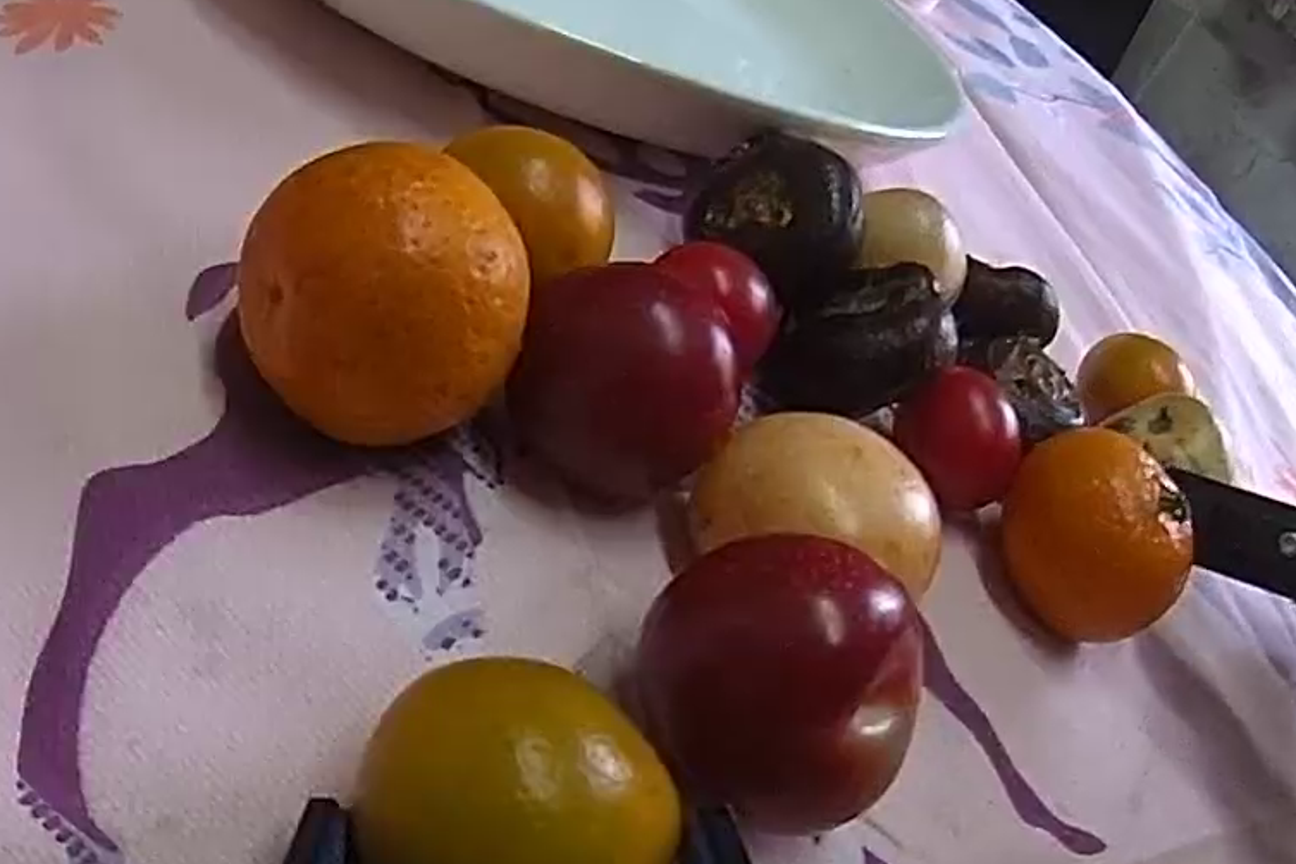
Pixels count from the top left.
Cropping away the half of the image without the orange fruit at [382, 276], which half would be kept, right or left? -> left
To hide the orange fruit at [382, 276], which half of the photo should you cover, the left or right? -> left
